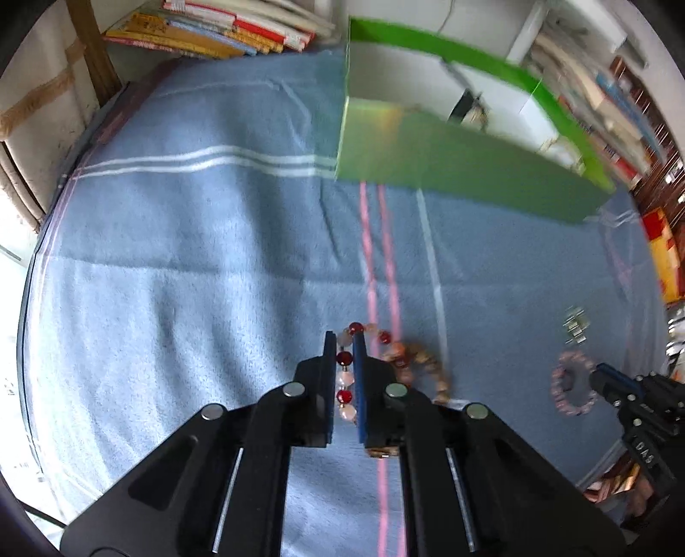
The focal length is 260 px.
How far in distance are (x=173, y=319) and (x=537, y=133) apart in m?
0.450

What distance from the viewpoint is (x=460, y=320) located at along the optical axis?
163 mm

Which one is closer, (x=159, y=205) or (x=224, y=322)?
(x=224, y=322)

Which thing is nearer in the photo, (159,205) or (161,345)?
(161,345)

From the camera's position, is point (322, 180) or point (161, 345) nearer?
point (161, 345)

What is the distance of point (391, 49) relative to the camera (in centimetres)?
22.5

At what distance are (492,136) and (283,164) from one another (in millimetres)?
152

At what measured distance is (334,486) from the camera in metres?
0.118

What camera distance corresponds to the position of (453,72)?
23.9 centimetres

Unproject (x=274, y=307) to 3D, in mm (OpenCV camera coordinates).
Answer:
(-40, 21, 152)

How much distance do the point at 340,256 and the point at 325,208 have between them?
0.038 meters

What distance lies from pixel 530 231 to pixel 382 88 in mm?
211

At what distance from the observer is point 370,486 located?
12.0cm

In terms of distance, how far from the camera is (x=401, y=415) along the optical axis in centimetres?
7.1

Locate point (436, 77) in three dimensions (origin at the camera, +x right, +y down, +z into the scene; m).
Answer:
(0.118, -0.244, 0.248)

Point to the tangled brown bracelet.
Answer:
(428, 369)

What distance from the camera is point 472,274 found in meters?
0.175

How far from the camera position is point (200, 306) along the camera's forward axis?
14.8cm

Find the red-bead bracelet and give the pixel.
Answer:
[347, 369]
